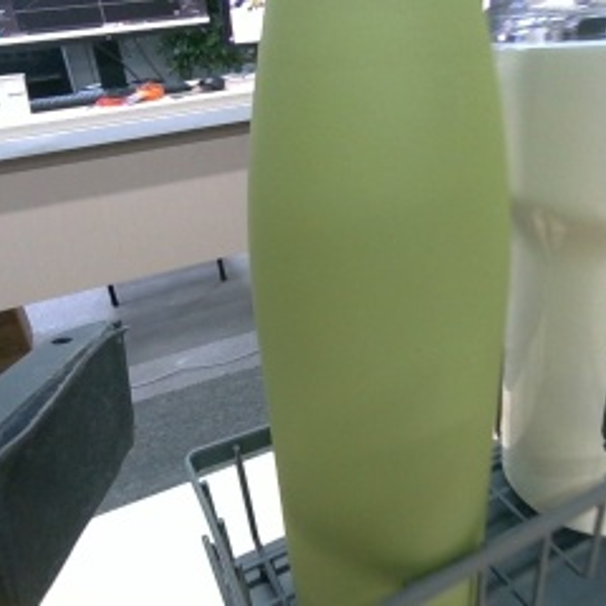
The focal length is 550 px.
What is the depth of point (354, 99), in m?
0.11
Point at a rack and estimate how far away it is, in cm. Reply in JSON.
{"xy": [564, 556], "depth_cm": 24.6}
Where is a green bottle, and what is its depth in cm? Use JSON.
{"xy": [380, 203], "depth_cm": 11.1}
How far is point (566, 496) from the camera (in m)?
0.22
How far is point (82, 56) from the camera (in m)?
3.44
